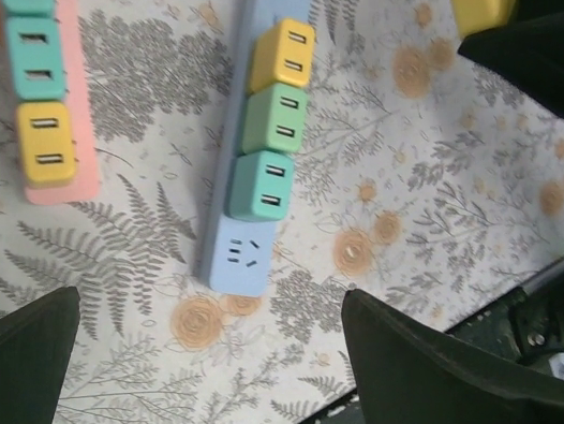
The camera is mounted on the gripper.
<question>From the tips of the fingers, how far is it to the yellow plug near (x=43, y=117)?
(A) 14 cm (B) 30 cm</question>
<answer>(A) 14 cm</answer>
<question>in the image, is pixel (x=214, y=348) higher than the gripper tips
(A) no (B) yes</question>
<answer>(A) no</answer>
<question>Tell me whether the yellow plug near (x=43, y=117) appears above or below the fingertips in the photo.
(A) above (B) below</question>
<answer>(A) above</answer>
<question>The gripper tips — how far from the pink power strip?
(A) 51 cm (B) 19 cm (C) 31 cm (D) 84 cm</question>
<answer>(B) 19 cm</answer>
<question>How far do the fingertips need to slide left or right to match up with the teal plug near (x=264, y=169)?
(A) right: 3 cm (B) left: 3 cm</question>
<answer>(A) right: 3 cm</answer>
